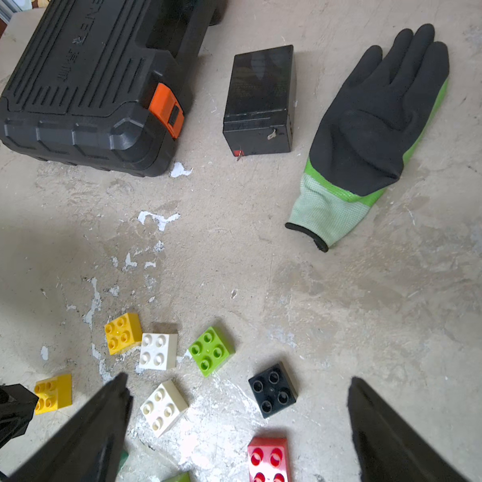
If the arm must approach the white square brick at (158,344) from the side without crossing over the black-and-green work glove in the image, should it come from the left or right?
a. left
b. right
a.
An arm moving in from the image's right side grabs the first object it reaches horizontally. Which is it, the black-and-green work glove or the orange latch?
a. the black-and-green work glove
b. the orange latch
a.
Which way, left or right, is the correct direction to pan the camera to centre the orange latch?
a. left
b. right
a.
Once the photo is flipped top to bottom, which side of the frame holds the yellow square brick at (123,332), right or left?
a. right
b. left
b.
